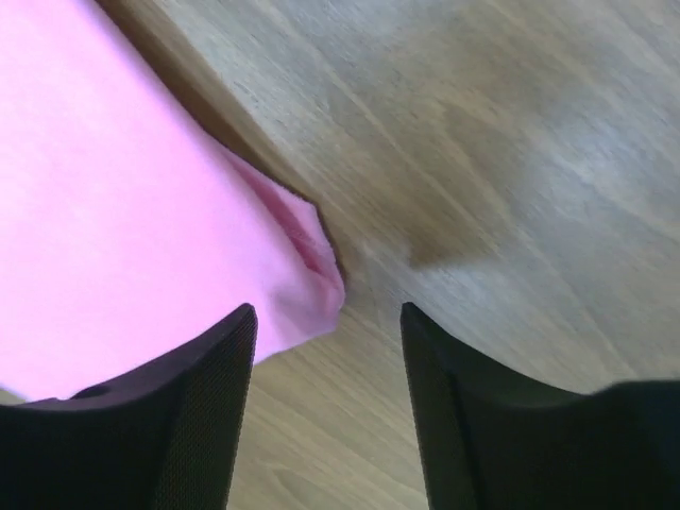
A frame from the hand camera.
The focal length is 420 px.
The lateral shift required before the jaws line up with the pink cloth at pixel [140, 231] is 81 mm to the left.
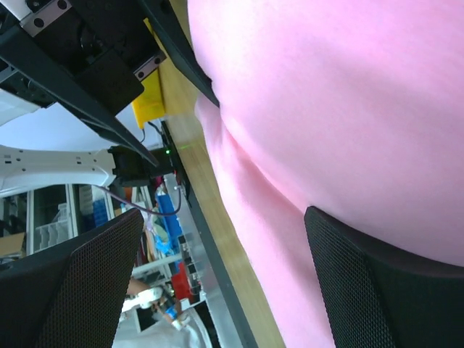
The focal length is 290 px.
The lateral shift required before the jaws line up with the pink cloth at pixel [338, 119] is 43 mm to the right.
